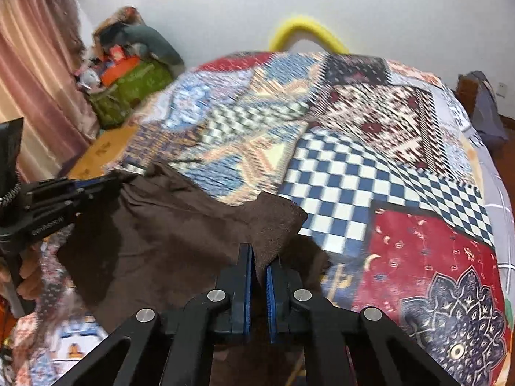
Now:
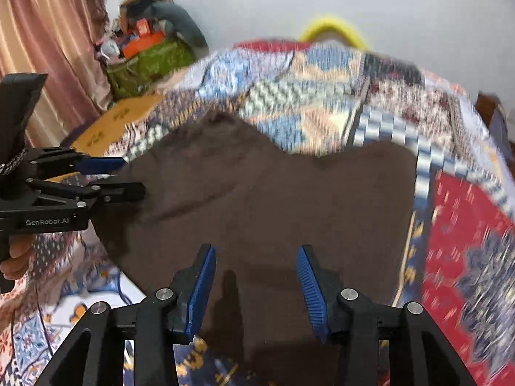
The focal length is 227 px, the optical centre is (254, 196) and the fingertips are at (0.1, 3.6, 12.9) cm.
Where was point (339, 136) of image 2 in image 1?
[273, 176]
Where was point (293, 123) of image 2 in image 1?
[233, 162]
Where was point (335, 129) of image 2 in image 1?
[270, 167]
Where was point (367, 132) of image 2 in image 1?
[305, 165]
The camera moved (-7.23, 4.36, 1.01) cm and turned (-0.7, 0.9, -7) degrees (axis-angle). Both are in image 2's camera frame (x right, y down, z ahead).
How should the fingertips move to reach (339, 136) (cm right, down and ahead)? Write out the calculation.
In image 1: (273, 176)
Lens distortion: too large to triangulate
Estimated depth ~ 22.4 cm
Right of the camera ~ 9.0 cm
Down from the camera ~ -6.3 cm
From the fingertips = (right, down, depth) - fingertips = (9.0, -6.3, 22.4) - (0.1, 3.6, 12.9) = (8.9, -9.9, 9.5) cm
Between the fingers? no
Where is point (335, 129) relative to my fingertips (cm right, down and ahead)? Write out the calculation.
In image 1: (270, 167)
Lens distortion: too large to triangulate
Estimated depth ~ 23.3 cm
Right of the camera ~ 9.0 cm
Down from the camera ~ -7.5 cm
From the fingertips = (right, down, depth) - fingertips = (9.0, -7.5, 23.3) - (0.1, 3.6, 12.9) = (8.9, -11.1, 10.4) cm
Between the fingers? no
